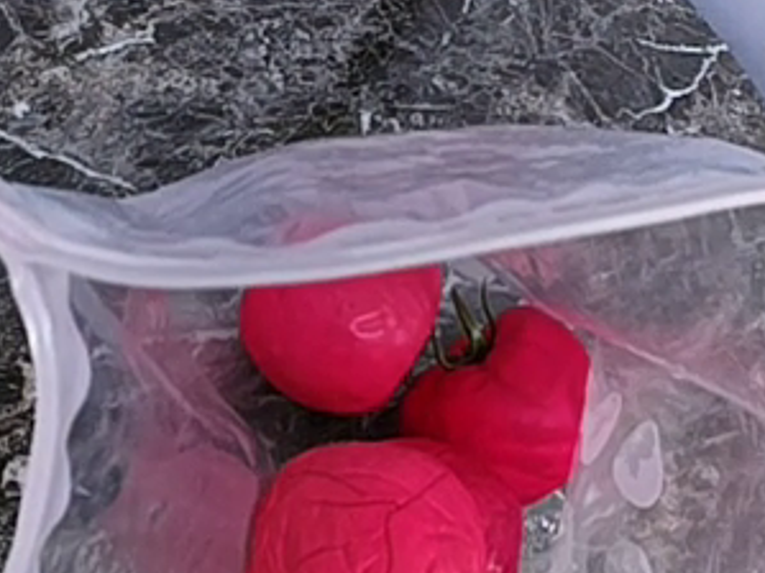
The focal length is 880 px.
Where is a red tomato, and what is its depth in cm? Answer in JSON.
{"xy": [333, 341], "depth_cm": 29.8}
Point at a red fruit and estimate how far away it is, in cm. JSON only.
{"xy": [367, 533], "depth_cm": 20.0}
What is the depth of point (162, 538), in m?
0.30
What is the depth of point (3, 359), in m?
0.31
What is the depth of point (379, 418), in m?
0.35
